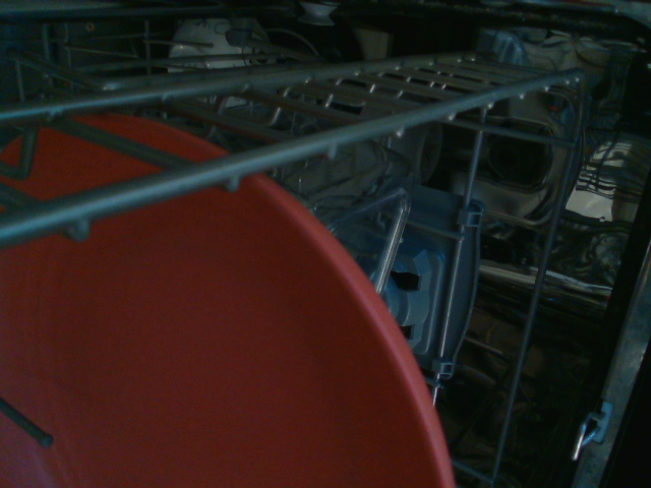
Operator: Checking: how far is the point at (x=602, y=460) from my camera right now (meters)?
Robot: About 0.351 meters.
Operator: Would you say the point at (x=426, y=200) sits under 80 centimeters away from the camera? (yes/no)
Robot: Yes.
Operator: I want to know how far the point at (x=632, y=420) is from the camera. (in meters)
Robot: About 0.336 meters.
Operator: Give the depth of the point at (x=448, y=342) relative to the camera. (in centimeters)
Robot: About 42.3 centimeters.
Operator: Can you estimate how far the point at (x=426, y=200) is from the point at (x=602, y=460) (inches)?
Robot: About 7.1 inches.
